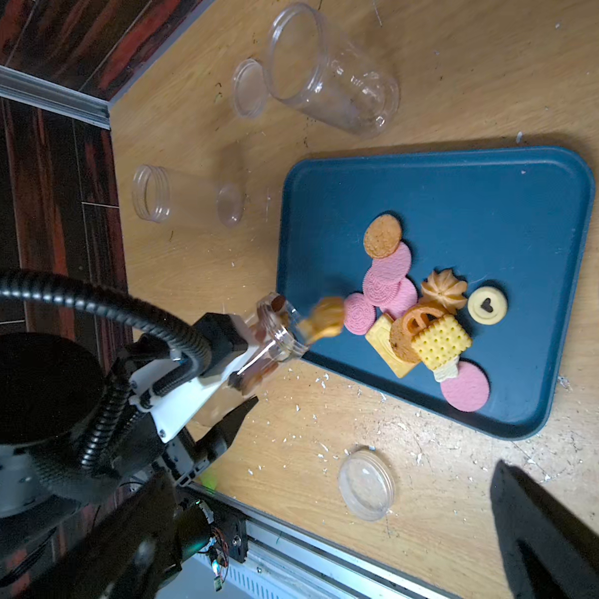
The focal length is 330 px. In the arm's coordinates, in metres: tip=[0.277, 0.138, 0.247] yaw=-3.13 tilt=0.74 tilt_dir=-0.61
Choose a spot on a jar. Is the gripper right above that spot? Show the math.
Jar: at (275, 337)
Spot straight below the gripper: (499, 348)
Error right in the image ≈ -0.140 m
Error up in the image ≈ 0.010 m
Image right, in the arm's axes = (cos(yaw), sin(yaw)) = (cos(-3.13), sin(-3.13)) = (-1.000, -0.012)
Image up, in the arm's axes = (-sin(yaw), cos(yaw)) = (0.012, -1.000)
Move = error right * image right + error up * image up = -0.140 * (-1.000, -0.012) + 0.010 * (0.012, -1.000) = (0.140, -0.008) m
New position = tip + move = (0.277, 0.138) + (0.140, -0.008) = (0.417, 0.130) m
Distance to move = sqrt(0.140^2 + (-0.008)^2) = 0.140 m
Lined up (within 0.02 m)? 0.140 >= 0.02, so no
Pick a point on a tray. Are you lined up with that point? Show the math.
Tray: at (492, 207)
Spot straight below the gripper: (499, 348)
Error right in the image ≈ -0.008 m
Error up in the image ≈ 0.110 m
Image right, in the arm's axes = (cos(yaw), sin(yaw)) = (cos(-3.13), sin(-3.13)) = (-1.000, -0.012)
Image up, in the arm's axes = (-sin(yaw), cos(yaw)) = (0.012, -1.000)
Move = error right * image right + error up * image up = -0.008 * (-1.000, -0.012) + 0.110 * (0.012, -1.000) = (0.009, -0.110) m
New position = tip + move = (0.277, 0.138) + (0.009, -0.110) = (0.286, 0.028) m
Distance to move = sqrt(0.009^2 + (-0.110)^2) = 0.110 m
Lined up (within 0.02 m)? 0.110 >= 0.02, so no
